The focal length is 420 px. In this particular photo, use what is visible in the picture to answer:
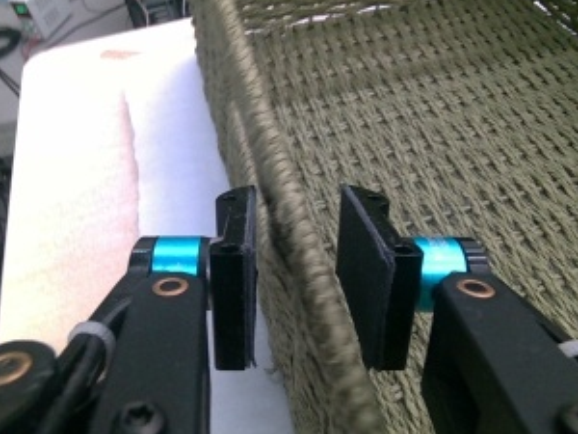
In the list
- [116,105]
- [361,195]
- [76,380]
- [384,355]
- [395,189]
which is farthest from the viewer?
[116,105]

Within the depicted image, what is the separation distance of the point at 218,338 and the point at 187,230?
0.539 feet

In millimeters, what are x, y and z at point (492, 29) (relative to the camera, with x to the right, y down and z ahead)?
(148, -136, 313)

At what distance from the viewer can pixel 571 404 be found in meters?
0.053

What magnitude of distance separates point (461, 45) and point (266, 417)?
276mm

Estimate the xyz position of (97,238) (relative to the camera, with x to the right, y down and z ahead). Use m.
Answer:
(-0.115, 0.013, 0.244)

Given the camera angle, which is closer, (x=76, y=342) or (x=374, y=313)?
(x=76, y=342)

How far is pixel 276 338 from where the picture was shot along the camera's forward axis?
0.548 ft

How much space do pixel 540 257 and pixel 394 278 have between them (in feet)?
0.548

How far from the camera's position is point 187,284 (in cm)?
7.5

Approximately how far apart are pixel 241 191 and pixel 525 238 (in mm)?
170

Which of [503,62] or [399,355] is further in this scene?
[503,62]

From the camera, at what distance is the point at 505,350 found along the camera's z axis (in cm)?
6.3

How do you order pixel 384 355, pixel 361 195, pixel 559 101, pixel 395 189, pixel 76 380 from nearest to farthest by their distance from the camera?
pixel 76 380, pixel 384 355, pixel 361 195, pixel 395 189, pixel 559 101

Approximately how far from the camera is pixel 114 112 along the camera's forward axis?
30.6 cm

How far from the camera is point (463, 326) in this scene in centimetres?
6.8

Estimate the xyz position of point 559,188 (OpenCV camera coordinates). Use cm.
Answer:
(14.5, -1.6, 23.3)

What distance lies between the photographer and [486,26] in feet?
1.034

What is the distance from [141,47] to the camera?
353mm

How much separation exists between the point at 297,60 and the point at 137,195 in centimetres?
15.1

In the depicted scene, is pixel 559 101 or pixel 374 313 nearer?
pixel 374 313

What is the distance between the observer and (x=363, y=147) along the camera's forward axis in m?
0.258

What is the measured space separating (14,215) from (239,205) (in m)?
0.227
